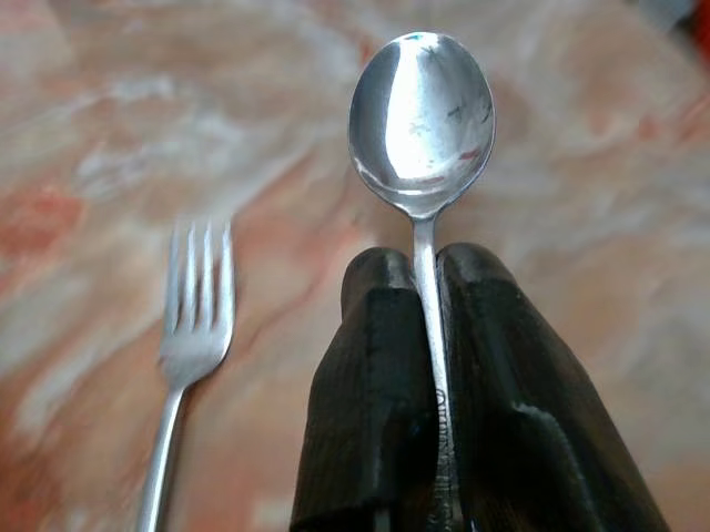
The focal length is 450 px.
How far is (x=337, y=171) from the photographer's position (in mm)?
206

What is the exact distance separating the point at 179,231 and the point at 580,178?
178 mm

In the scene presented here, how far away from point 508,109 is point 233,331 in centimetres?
18.2

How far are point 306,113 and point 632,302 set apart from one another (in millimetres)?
175

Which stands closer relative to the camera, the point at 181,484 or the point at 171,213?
the point at 181,484

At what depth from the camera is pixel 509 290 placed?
0.245 ft

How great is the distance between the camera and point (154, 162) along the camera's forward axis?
0.216 m

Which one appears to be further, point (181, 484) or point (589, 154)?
point (589, 154)

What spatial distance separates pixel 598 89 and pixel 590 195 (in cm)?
9.2

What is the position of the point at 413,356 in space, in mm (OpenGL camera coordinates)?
(9, -14, -64)

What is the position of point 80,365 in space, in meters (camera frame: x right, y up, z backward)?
(-0.090, -0.035, -0.148)

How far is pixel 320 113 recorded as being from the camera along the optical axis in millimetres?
236

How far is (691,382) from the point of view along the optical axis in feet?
0.453

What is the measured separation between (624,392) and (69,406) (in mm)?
173

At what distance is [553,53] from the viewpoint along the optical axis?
10.67 inches

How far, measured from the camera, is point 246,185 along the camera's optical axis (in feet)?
0.664

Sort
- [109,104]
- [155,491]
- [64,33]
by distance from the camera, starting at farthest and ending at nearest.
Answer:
[64,33] → [109,104] → [155,491]

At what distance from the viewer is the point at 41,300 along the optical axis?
0.166 m

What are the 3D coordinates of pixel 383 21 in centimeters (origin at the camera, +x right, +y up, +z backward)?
(2.3, 16.5, -30.5)

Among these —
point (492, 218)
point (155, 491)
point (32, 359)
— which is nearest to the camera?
point (155, 491)

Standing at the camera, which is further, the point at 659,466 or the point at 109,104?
the point at 109,104

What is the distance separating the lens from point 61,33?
0.311 m

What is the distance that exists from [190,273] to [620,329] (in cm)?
15.6
